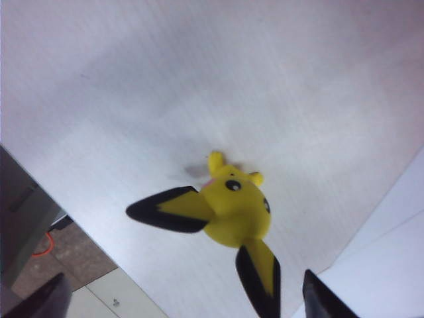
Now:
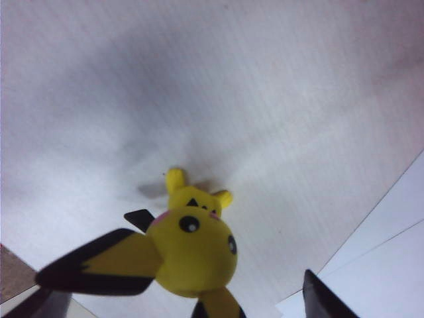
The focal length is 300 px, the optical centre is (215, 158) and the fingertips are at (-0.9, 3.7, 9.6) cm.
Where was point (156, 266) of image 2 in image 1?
[209, 214]
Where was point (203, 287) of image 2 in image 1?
[245, 236]
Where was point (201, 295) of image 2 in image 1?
[243, 242]
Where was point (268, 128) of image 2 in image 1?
[294, 117]
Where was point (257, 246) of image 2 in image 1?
[284, 225]
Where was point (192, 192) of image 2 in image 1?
[231, 169]
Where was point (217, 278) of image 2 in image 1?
[256, 230]
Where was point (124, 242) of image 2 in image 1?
[184, 195]
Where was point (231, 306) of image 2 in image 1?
[267, 253]
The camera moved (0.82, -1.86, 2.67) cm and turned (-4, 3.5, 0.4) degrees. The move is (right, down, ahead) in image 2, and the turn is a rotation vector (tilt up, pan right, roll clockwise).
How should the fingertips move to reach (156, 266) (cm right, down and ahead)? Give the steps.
Match in image 1: (209, 214)
Lens distortion: small
Without the rotation = (209, 214) rotated by (4, -3.5, -0.4) degrees = (191, 193)
Parallax in y = 193 − 266 = -73 px
Pixels from centre = 193 − 158 = 35 px
Depth = (focal length × move down − pixels from centre × move ahead) / parallax = (300 × (-1.86) − 35 × 2.67) / (-73) = (-558 − 93.45) / (-73) = -651.45 / (-73) = 8.9 cm
Right of the camera = (x − centre x) × depth / focal length = (156 − 215) × 8.9 / 300 = -1.8 cm
Down from the camera = (y − centre y) × depth / focal length = (266 − 158) × 8.9 / 300 = 3.2 cm
From the fingertips = (right, down, depth) − fingertips = (-1.8, 3.2, 8.9) − (-0.9, 3.7, 9.6) = (-0.9, -0.5, -0.7) cm
Would closing now pinch that exact spot? yes
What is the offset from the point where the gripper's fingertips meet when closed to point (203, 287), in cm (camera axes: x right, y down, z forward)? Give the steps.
Match in image 1: (245, 236)
Lens distortion: small
Without the rotation = (245, 236) rotated by (4, -3.5, -0.4) degrees = (227, 214)
Parallax in y = 214 − 287 = -73 px
Pixels from centre = 214 − 158 = 56 px
Depth = (focal length × move down − pixels from centre × move ahead) / parallax = (300 × (-1.86) − 56 × 2.67) / (-73) = (-558 − 149.52) / (-73) = -707.52 / (-73) = 9.7 cm
Right of the camera = (x − centre x) × depth / focal length = (203 − 215) × 9.7 / 300 = -0.4 cm
Down from the camera = (y − centre y) × depth / focal length = (287 − 158) × 9.7 / 300 = 4.2 cm
From the fingertips = (right, down, depth) − fingertips = (-0.4, 4.2, 9.7) − (-0.9, 3.7, 9.6) = (0.5, 0.5, 0.1) cm
Would closing now pinch that exact spot? yes
